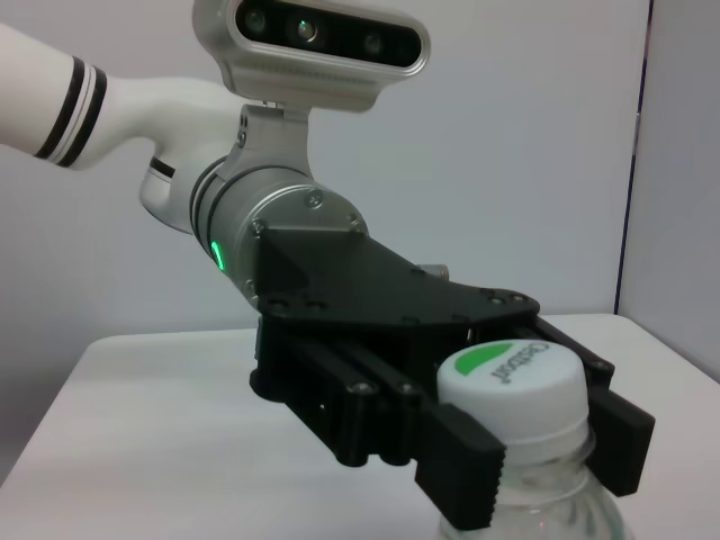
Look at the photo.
Give me the range from the camera to the spot at <660, 366>.
26.3 inches.

How long would a straight line from the spot at <664, 376> to the spot at <128, 505> be?
19.0 inches.

What's the z-distance of the spot at <664, 376> from the camera?
25.5 inches.

